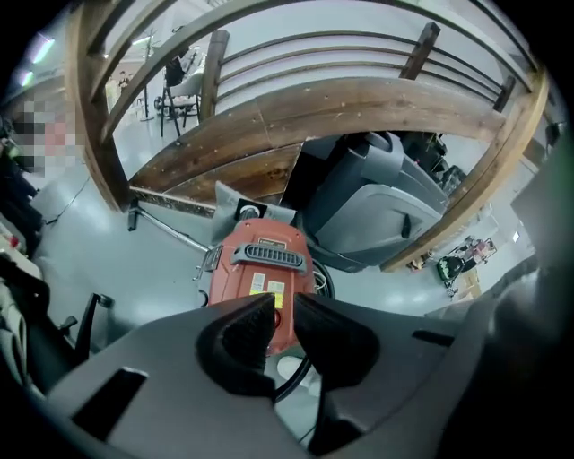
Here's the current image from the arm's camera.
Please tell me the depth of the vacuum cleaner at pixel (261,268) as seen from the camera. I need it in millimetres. 257 millimetres.
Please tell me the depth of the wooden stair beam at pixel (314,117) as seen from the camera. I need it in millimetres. 386 millimetres.
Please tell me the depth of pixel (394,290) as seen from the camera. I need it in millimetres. 851 millimetres.
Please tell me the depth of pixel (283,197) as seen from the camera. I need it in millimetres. 683 millimetres.
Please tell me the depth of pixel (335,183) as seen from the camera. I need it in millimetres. 550 millimetres.
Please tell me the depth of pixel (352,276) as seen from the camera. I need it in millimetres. 830 millimetres.
